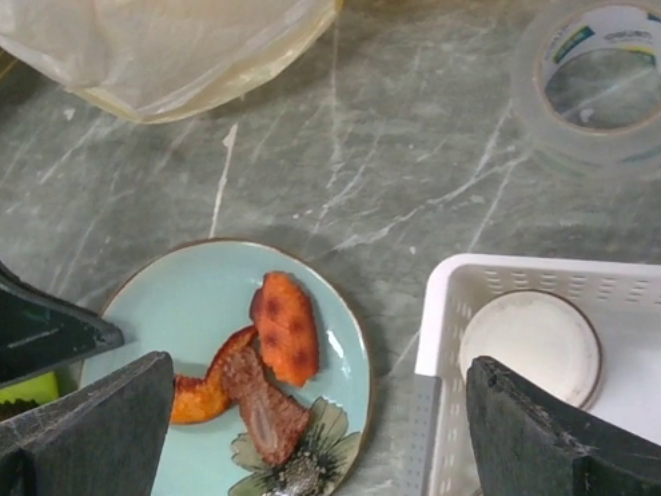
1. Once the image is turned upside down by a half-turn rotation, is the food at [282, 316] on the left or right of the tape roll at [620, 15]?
Right.
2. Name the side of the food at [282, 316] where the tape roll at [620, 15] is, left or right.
Right.
